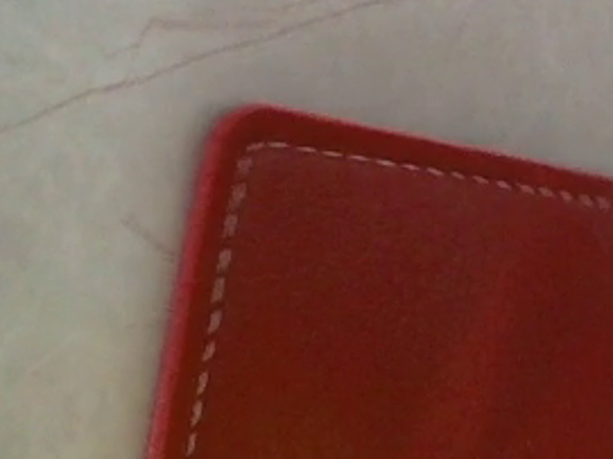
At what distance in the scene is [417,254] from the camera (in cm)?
9.5

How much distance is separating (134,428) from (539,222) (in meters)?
0.052

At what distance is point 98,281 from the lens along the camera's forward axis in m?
0.078

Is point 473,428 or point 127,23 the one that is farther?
point 473,428

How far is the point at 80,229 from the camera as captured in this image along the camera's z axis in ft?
0.249

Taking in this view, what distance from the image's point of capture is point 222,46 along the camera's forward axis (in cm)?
7.9

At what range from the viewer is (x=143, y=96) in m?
0.076

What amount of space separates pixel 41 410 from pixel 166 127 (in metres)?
0.027

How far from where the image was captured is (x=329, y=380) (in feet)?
0.303

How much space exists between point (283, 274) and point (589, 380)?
5.0 centimetres

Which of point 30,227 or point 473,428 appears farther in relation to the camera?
point 473,428

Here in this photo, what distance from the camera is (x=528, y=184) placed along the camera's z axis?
4.00 inches

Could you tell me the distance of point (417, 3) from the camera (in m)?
0.090

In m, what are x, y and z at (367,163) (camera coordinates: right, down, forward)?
(0.006, -0.007, 0.090)

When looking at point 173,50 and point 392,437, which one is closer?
point 173,50

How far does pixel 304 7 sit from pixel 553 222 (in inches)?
1.68

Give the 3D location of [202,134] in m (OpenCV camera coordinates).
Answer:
(-0.009, -0.009, 0.080)

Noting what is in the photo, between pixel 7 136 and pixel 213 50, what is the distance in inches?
0.76

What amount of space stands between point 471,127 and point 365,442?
3.6 centimetres

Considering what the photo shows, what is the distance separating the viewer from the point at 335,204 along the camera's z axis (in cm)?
8.9

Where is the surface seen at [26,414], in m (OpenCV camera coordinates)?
(-0.024, 0.016, 0.077)
